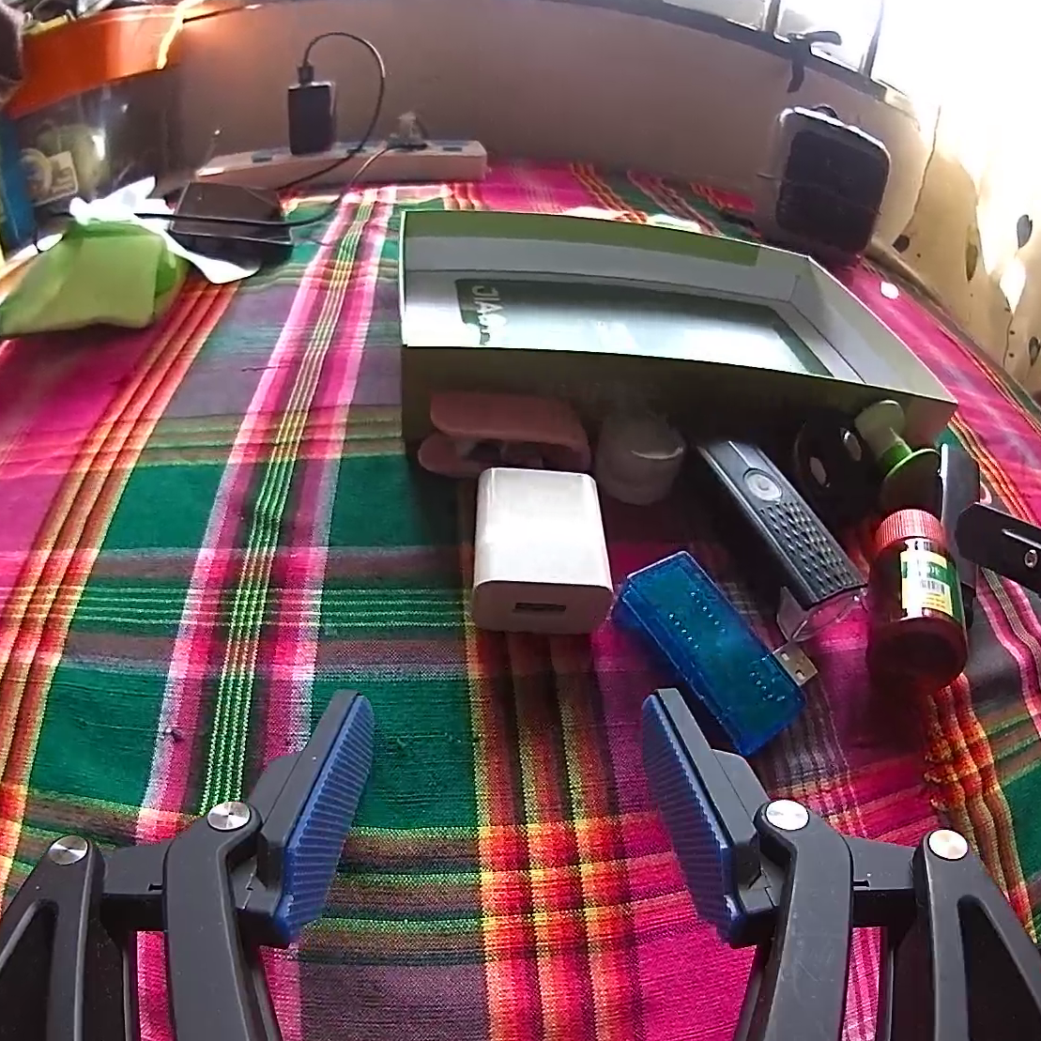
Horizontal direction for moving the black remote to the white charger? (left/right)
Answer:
left
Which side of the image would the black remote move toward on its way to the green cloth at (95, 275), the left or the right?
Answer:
left
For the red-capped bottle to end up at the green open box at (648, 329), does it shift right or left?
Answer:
left
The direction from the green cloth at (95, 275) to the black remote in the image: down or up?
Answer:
down
